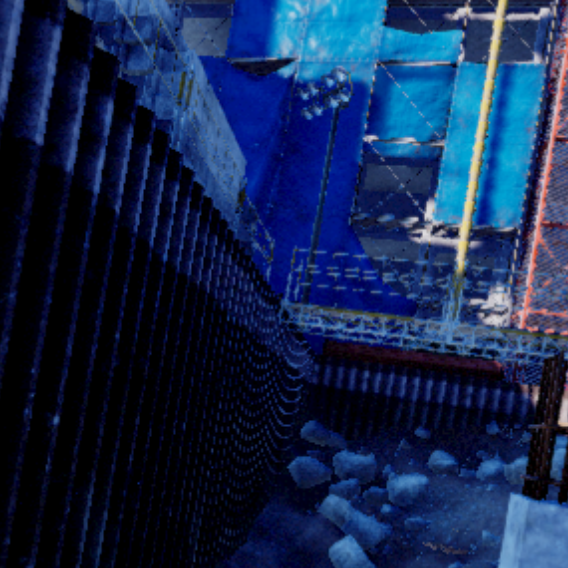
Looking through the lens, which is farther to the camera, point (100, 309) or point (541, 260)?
point (541, 260)

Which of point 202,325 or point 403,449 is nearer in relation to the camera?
point 202,325

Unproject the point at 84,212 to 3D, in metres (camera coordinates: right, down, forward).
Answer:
(-1.77, -0.60, 5.62)

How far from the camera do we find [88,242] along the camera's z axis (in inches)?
223

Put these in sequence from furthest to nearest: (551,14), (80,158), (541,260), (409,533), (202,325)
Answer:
(551,14) → (541,260) → (409,533) → (202,325) → (80,158)

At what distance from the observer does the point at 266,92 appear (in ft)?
119

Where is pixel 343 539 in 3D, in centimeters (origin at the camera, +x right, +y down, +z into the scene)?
(148, 643, 1542)

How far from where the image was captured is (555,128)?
108ft

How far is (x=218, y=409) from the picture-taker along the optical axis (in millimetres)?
11101

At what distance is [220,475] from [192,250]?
205 inches

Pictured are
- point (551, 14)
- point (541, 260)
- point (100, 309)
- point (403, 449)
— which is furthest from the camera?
point (551, 14)

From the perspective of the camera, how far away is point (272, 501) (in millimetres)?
18808

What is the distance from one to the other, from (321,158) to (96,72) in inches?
1181

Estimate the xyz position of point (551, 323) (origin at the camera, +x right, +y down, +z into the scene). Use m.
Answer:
(11.92, 2.11, 30.84)

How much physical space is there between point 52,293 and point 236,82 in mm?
33040

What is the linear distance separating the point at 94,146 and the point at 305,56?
3275 centimetres

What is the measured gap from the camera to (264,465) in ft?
56.0

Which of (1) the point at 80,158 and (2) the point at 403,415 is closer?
(1) the point at 80,158

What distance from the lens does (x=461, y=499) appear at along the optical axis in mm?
20450

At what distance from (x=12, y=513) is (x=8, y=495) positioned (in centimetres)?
18

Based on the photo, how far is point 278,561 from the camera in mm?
15134

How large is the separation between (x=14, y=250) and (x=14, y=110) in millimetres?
980

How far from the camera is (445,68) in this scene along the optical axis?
35.9 m
